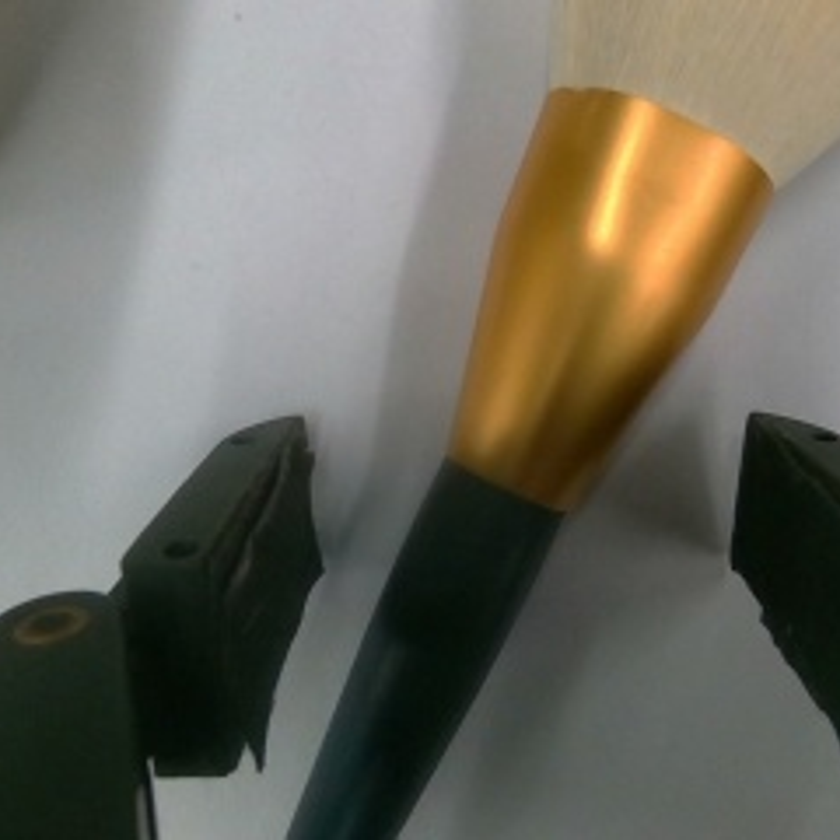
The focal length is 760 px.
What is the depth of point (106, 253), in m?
0.100
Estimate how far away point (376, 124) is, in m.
0.101
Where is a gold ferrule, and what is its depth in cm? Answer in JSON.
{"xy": [635, 211], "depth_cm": 8.2}
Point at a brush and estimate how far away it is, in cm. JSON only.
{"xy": [705, 89], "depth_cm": 7.9}
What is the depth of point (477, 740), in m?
0.108
